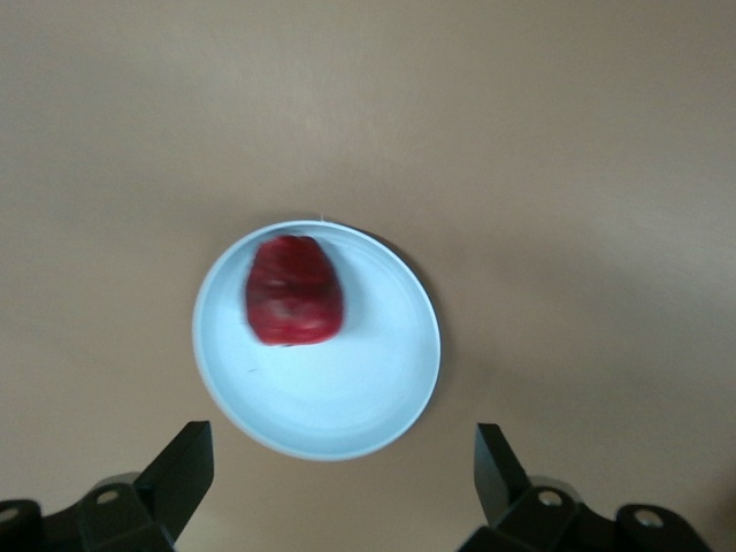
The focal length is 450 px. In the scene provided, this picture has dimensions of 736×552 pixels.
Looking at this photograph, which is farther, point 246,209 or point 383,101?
point 246,209

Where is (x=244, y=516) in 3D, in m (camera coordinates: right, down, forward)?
(-0.121, 0.225, 0.421)

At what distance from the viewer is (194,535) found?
43.5 cm

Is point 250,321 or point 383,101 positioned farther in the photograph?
point 383,101

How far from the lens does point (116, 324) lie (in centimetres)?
39.2

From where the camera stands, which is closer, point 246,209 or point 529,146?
point 529,146

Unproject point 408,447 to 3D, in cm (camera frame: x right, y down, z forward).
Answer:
(3.2, 14.3, 38.2)

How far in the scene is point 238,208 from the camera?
1.157 ft

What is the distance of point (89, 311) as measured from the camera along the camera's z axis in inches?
15.45

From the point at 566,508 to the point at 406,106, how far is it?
0.925 feet

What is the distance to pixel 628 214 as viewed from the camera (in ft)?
1.04

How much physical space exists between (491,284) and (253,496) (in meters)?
0.29

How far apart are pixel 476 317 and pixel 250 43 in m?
0.27

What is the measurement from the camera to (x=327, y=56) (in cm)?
31.8

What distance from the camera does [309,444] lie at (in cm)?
37.7

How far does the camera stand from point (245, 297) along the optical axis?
0.939ft

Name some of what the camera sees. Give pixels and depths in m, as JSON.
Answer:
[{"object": "light blue plate", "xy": [316, 403], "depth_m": 0.377}, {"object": "dark red apple", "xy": [293, 291], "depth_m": 0.279}]

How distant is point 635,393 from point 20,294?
0.53 metres
